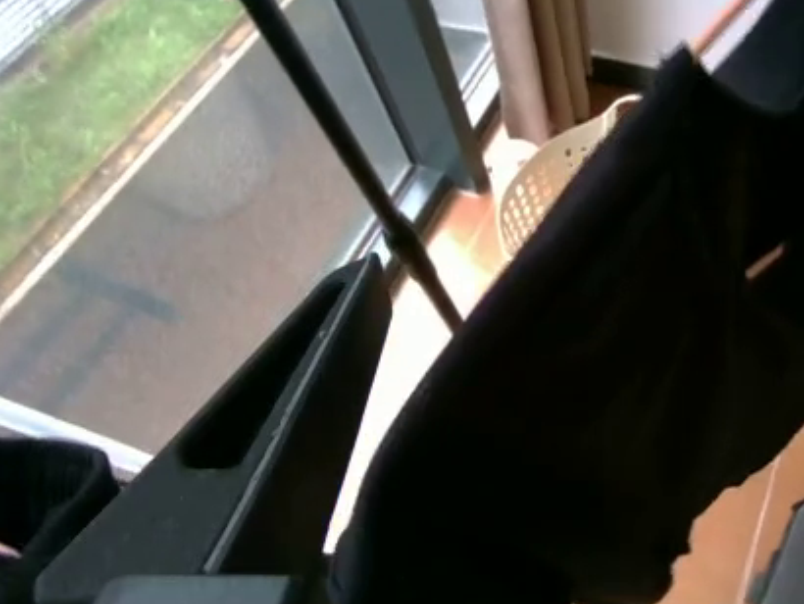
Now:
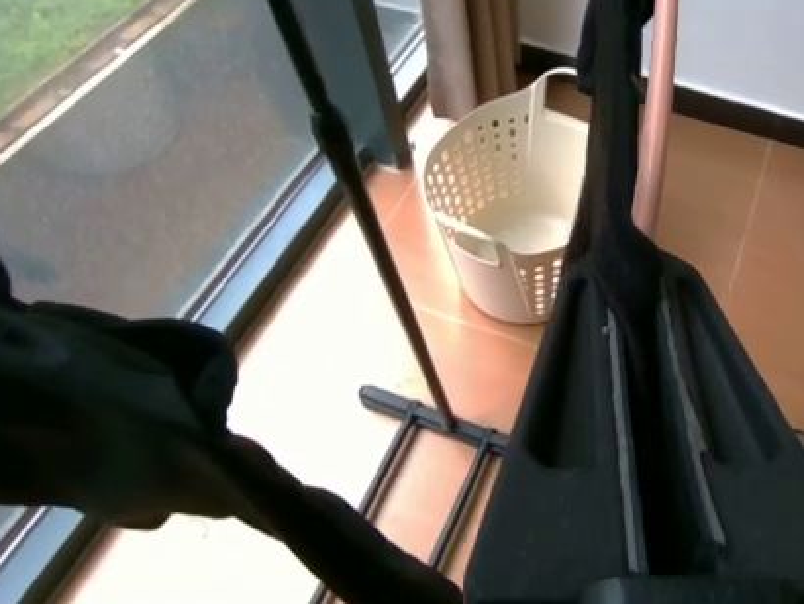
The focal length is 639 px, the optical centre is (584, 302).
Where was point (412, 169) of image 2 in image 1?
[491, 194]
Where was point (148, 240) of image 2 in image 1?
[250, 287]
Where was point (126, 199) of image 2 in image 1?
[229, 254]
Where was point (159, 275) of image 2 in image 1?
[263, 317]
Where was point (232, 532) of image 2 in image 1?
hidden
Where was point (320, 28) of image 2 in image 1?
[395, 70]
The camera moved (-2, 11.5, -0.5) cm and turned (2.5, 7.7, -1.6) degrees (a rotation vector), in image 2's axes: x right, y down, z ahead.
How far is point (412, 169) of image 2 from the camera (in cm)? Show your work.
Match in image 1: (491, 194)
Lens distortion: small
With the camera's turn undone = (491, 194) rotated by (-2.5, -7.7, 1.6) degrees = (405, 216)
Parallax in y = 216 - 169 = 47 px
Pixels from centre = 216 - 302 = -86 px
Depth = (focal length · move down - pixels from centre · move ahead) / parallax = (639 · 11.5 - (-86) · (-0.5)) / 47 = (7348.5 - 43) / 47 = 7305.5 / 47 = 155.4 cm
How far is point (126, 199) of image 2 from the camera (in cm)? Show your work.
Match in image 1: (229, 254)
Lens distortion: small
With the camera's turn undone = (229, 254) rotated by (-2.5, -7.7, 1.6) degrees = (109, 267)
Parallax in y = 267 - 199 = 68 px
Pixels from centre = 267 - 302 = -35 px
Depth = (focal length · move down - pixels from centre · move ahead) / parallax = (639 · 11.5 - (-35) · (-0.5)) / 68 = (7348.5 - 17.5) / 68 = 7331 / 68 = 107.8 cm
